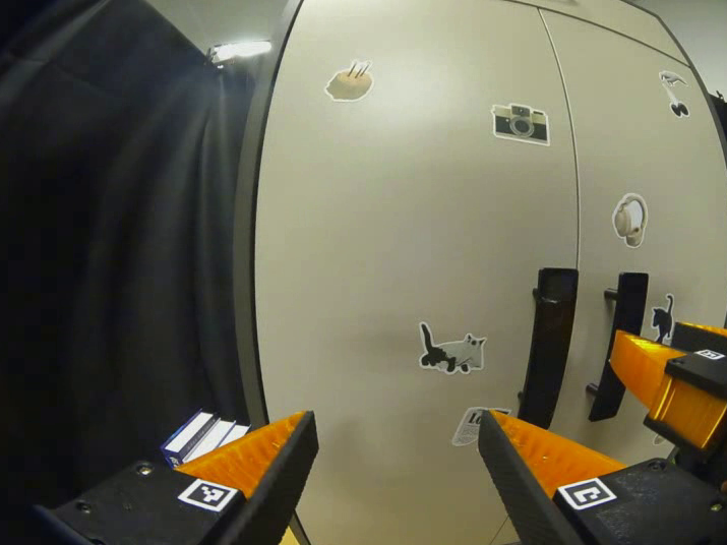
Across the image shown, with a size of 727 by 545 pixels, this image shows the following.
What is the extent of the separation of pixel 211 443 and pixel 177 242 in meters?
0.581

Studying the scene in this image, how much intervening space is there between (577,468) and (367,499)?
26.8cm

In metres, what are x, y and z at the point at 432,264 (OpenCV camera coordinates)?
(0.049, -0.006, 0.226)

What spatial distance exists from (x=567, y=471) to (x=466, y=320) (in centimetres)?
15.9

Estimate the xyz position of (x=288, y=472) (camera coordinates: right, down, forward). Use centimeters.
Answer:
(-3.0, 8.4, 9.7)

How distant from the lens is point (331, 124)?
0.223m

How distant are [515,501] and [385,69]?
0.313 metres

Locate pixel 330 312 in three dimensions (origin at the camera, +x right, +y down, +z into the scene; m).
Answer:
(-0.024, 0.033, 0.235)

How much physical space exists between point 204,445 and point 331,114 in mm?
543

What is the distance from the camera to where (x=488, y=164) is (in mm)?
216

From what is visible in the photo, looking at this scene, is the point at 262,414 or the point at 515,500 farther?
the point at 262,414

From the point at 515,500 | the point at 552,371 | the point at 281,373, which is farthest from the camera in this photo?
the point at 281,373

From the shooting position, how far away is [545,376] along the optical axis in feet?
0.627

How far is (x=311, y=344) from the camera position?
23.8 cm

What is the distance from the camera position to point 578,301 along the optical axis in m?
0.218

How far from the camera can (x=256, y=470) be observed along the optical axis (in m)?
0.089

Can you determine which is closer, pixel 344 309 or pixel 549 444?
pixel 549 444

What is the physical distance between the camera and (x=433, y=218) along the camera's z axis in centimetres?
22.3

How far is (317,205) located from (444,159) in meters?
0.100

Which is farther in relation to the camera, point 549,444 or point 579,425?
point 579,425

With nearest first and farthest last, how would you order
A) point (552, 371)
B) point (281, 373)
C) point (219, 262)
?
point (552, 371) < point (281, 373) < point (219, 262)

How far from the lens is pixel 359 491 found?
25.2cm

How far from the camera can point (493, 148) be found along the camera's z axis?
0.214m
